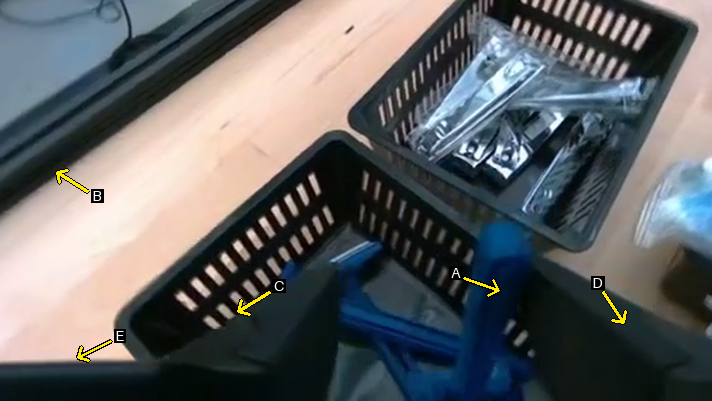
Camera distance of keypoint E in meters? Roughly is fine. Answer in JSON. {"estimate_m": 0.21}
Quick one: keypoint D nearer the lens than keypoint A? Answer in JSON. {"estimate": true}
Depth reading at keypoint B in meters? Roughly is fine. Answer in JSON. {"estimate_m": 0.26}
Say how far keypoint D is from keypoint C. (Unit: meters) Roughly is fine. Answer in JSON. {"estimate_m": 0.16}
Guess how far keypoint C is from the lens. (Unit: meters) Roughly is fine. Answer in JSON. {"estimate_m": 0.20}
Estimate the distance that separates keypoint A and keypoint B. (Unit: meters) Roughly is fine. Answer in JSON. {"estimate_m": 0.26}
